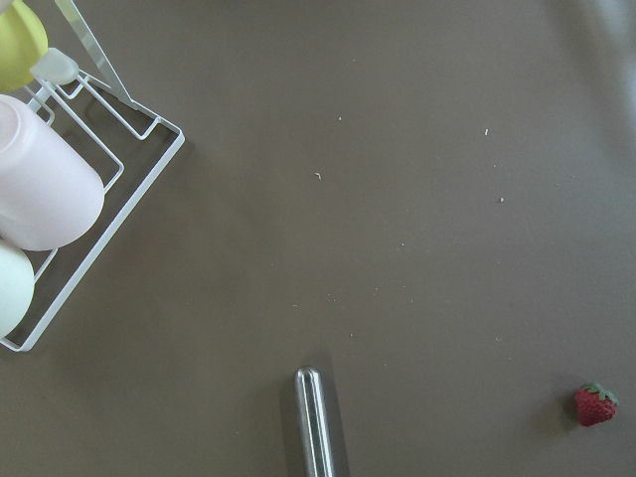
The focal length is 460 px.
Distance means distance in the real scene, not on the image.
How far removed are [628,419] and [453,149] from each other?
289mm

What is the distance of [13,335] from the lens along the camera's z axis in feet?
1.24

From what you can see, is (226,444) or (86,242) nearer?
(226,444)

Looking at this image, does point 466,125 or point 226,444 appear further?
point 466,125

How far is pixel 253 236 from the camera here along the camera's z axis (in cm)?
41.4

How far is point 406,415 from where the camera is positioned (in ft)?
1.28

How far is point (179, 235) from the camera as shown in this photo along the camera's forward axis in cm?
40.8

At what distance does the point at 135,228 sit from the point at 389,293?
0.23 metres

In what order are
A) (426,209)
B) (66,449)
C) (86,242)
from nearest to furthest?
1. (66,449)
2. (86,242)
3. (426,209)

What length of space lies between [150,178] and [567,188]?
396 millimetres

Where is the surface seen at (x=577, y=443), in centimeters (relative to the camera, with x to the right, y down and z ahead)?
(22.3, 17.4, 39.6)

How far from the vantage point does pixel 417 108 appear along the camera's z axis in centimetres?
46.0

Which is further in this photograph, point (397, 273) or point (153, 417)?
point (397, 273)

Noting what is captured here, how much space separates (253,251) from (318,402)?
13.9 centimetres

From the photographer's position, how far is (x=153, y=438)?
14.48 inches

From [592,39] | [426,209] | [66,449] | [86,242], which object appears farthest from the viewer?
[592,39]

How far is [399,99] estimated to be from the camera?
1.510 ft

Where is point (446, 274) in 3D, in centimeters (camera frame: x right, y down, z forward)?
(11.7, 3.1, 42.2)

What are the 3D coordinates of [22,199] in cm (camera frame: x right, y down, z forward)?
(-17.3, -2.4, 26.8)

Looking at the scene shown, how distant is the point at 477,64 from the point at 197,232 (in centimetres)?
33.1

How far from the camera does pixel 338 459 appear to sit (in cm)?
37.7

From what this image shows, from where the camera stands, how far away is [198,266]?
0.40m

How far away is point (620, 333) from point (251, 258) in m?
0.34
